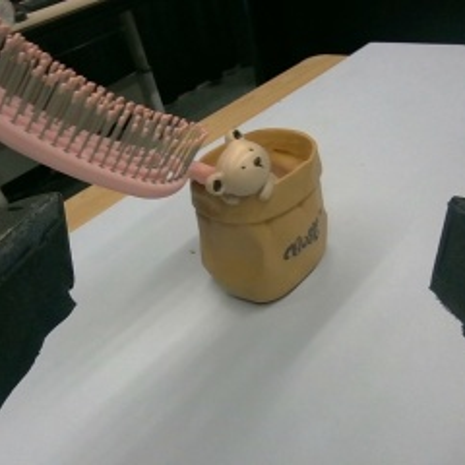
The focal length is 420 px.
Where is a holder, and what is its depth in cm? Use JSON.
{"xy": [258, 221], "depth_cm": 22.1}
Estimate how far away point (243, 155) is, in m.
0.199
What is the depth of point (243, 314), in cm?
25.5
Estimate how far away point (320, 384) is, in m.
0.208
